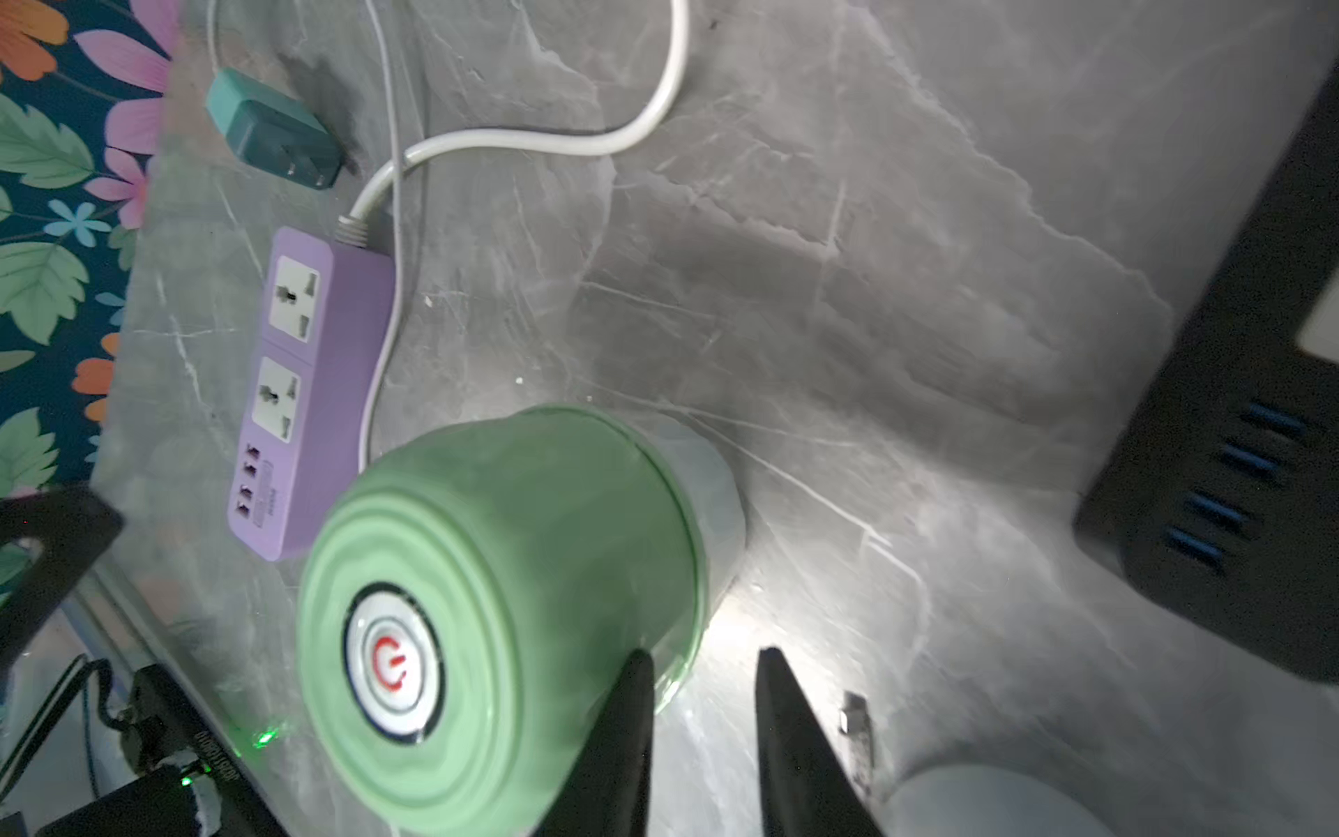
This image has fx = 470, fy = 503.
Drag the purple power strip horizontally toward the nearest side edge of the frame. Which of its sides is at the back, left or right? right
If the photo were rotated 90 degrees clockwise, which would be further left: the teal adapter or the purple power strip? the purple power strip
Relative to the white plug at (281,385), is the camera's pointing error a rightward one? yes
